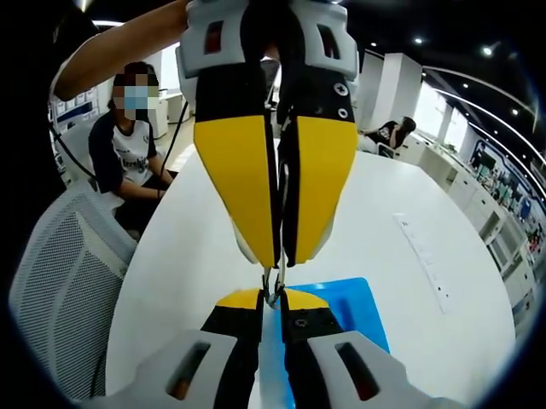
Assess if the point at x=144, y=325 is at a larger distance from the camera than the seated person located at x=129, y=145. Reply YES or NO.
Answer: NO.
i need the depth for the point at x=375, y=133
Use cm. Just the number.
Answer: 192.5
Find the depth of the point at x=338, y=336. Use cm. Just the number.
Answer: 5.5
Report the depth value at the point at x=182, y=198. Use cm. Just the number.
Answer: 36.4
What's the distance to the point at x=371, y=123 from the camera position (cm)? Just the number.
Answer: 359.5
